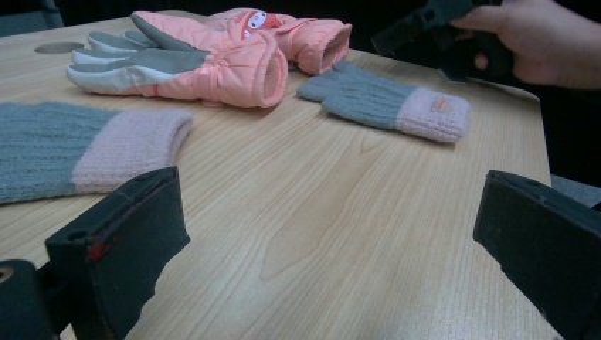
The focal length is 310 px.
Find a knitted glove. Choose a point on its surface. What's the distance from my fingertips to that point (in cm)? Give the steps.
Where the fingertips would meet: pixel (328, 187), depth ≈ 11.2 cm
Knitted glove: pixel (384, 104), depth ≈ 27.0 cm
Forward = object depth - fingertip depth = 27.0 - 11.2 = 15.8 cm
Right of the fingertips ≈ 6.5 cm
Down from the fingertips ≈ -6.4 cm
Total distance = sqrt(forward^2 + right^2 + down^2) = sqrt(15.8^2 + 6.5^2 + (-6.4)^2) = 18.2 cm
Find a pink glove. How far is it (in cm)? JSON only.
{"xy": [312, 38], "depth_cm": 31.2}
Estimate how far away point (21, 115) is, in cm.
22.1
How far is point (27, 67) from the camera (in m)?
0.316
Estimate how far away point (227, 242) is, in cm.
15.5
